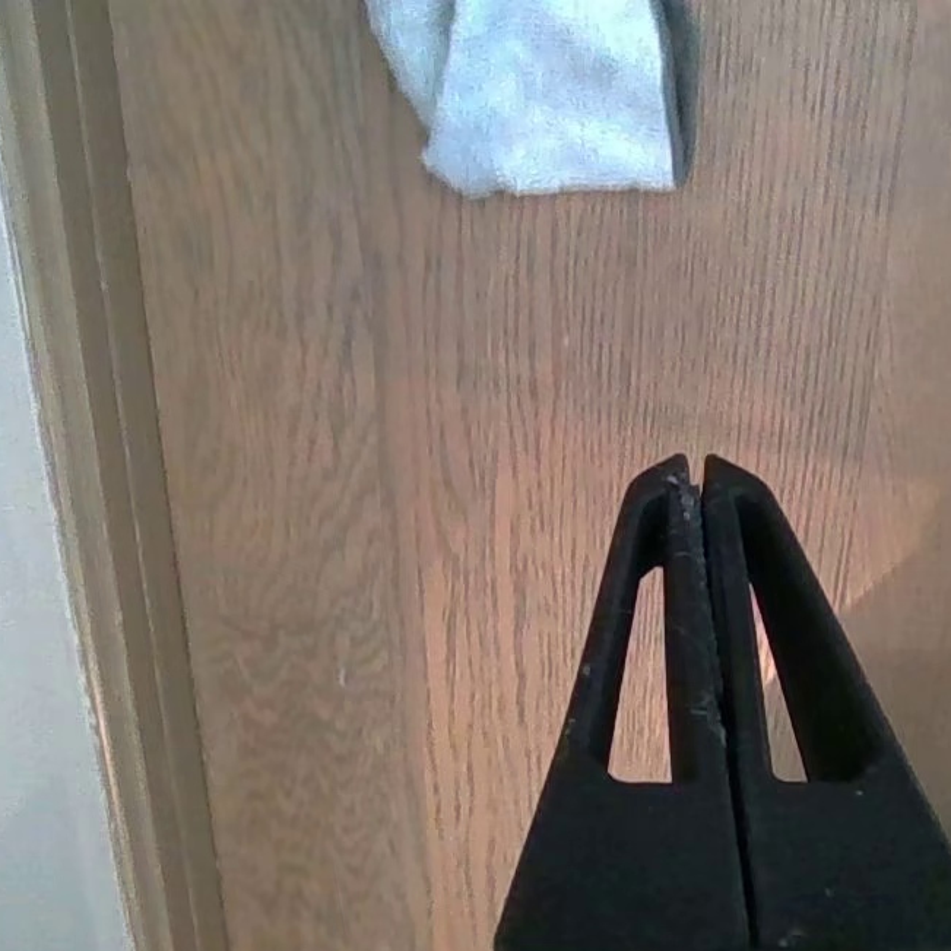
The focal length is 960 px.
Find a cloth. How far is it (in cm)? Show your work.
Position in the image: (539, 101)
Edge pixels: (406, 99), (678, 99)
Apparent size = 678 - 406 = 272 px
True size ≈ 11.9 cm
Depth = focal length * true size / apparent size = 960 * 11.9 / 272 = 42.0 cm
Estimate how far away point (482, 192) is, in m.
0.45
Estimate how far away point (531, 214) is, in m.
0.46
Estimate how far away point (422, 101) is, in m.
0.42
